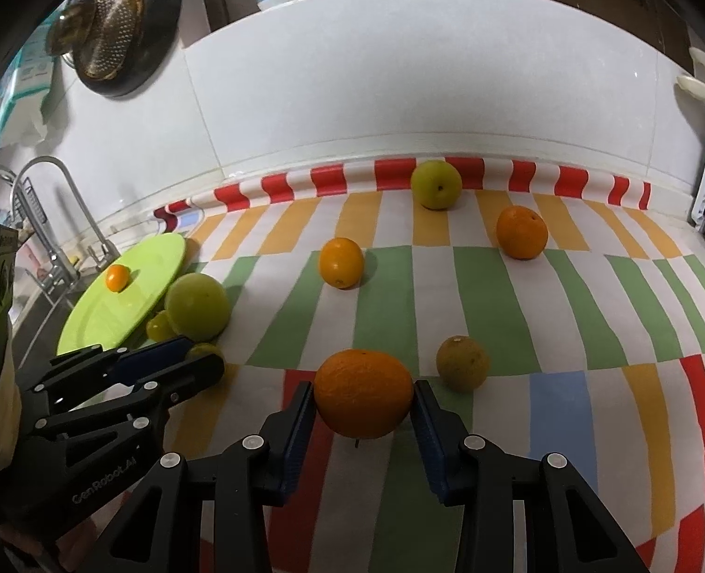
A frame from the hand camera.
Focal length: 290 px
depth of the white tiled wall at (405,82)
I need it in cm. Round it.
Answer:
The distance from the camera to the white tiled wall at (405,82) is 24 centimetres.
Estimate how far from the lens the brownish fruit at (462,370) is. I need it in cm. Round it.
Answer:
The distance between the camera and the brownish fruit at (462,370) comes out to 12 centimetres.
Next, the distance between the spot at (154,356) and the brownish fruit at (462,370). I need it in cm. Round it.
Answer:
The real-world distance between the spot at (154,356) and the brownish fruit at (462,370) is approximately 17 centimetres.
